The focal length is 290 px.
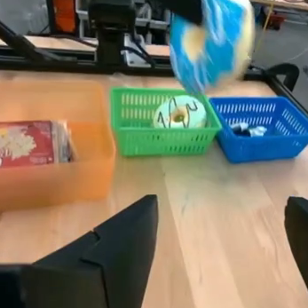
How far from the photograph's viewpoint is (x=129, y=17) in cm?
53.6

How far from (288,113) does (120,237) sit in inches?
18.95

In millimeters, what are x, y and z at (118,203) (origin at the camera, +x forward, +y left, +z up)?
(352, 41, -60)

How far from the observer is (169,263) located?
294 mm

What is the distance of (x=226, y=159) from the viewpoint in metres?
0.431

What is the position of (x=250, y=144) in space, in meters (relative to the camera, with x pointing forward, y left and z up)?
(0.398, -0.140, 0.013)

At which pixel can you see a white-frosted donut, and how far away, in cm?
(176,114), 43.2 cm

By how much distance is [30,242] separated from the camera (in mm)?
306

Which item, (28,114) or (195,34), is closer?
(195,34)

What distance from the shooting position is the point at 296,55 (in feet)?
10.111

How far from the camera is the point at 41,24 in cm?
258.9

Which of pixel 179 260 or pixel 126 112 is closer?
pixel 179 260

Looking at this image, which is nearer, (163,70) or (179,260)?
(179,260)

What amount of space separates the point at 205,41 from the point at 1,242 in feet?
0.895

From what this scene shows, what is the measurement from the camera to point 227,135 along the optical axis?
1.350 ft

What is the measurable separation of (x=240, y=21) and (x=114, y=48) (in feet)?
1.461

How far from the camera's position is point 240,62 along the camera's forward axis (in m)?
0.185

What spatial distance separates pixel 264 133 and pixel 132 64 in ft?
1.008
